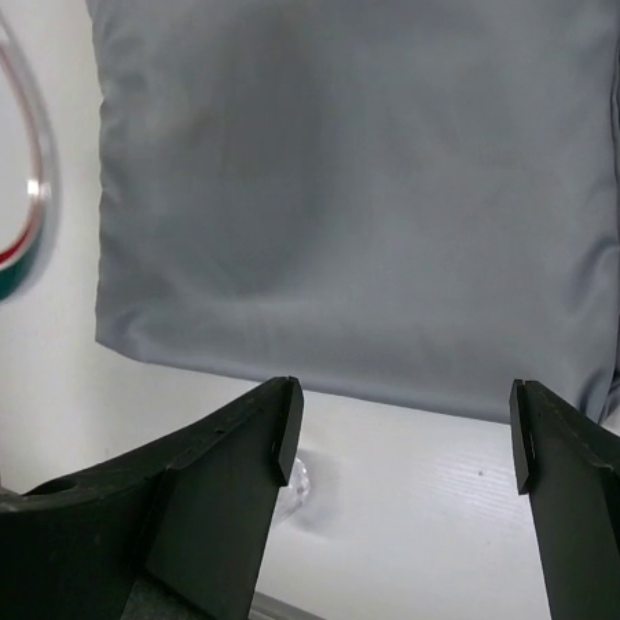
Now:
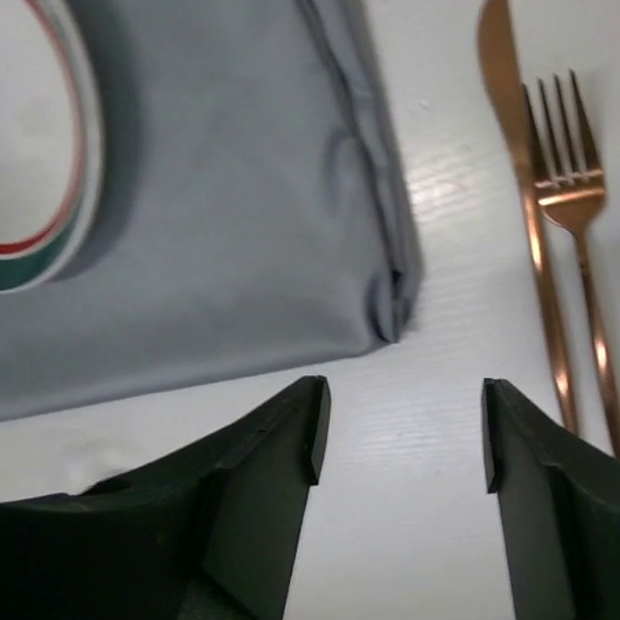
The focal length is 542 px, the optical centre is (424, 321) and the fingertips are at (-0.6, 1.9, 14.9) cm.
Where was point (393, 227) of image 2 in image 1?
out of view
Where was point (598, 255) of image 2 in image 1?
out of view
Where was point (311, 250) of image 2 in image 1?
[542, 329]
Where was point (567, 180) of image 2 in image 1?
out of view
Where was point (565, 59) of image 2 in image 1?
out of view
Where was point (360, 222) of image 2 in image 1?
[601, 320]
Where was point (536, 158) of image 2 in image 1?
out of view
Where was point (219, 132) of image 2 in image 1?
[494, 207]
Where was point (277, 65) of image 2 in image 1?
[569, 169]
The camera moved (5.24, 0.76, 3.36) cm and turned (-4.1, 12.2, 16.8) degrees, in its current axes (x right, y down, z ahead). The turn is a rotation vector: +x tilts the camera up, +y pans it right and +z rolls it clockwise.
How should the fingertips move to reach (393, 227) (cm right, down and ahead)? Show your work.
Match in image 1: out of view, so can't triangulate
Depth ≈ 24.2 cm
Right of the camera = (x - centre x) × depth / focal length = (393 - 424) × 24.2 / 542 = -1.4 cm
Down from the camera = (y - centre y) × depth / focal length = (227 - 321) × 24.2 / 542 = -4.2 cm
Offset = (right, down, depth) - fingertips = (-1.4, -4.2, 24.2) - (-0.6, 1.9, 14.9) = (-0.8, -6.1, 9.3) cm
Between the fingers? no
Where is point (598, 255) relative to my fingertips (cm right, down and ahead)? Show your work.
Match in image 1: out of view, so can't triangulate
Depth ≈ 23.0 cm
Right of the camera = (x - centre x) × depth / focal length = (598 - 424) × 23.0 / 542 = 7.4 cm
Down from the camera = (y - centre y) × depth / focal length = (255 - 321) × 23.0 / 542 = -2.8 cm
Offset = (right, down, depth) - fingertips = (7.4, -2.8, 23.0) - (-0.6, 1.9, 14.9) = (8.0, -4.7, 8.1) cm
Between the fingers? no
